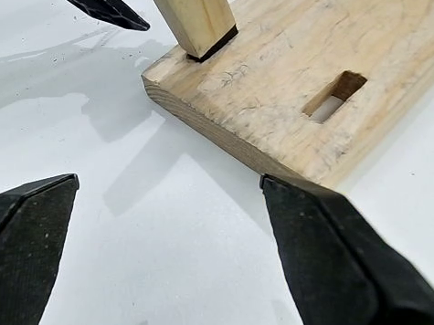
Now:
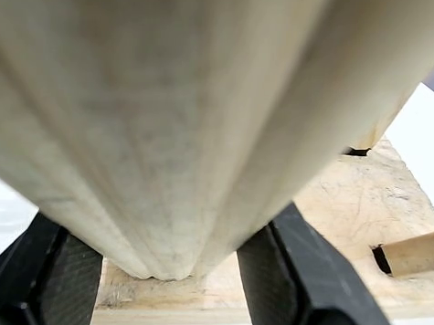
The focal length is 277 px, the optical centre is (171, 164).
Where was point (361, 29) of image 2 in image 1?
out of view
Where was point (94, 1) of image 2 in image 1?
out of view
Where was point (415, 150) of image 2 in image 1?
out of view
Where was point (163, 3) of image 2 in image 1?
out of view
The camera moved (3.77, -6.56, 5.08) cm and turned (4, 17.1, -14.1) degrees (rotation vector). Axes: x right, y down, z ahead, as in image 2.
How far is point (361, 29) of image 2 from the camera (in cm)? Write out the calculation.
Same point in image 1: out of view, so can't triangulate
Depth ≈ 3.6 cm
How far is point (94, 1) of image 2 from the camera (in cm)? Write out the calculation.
Same point in image 1: out of view, so can't triangulate
Depth ≈ 3.5 cm
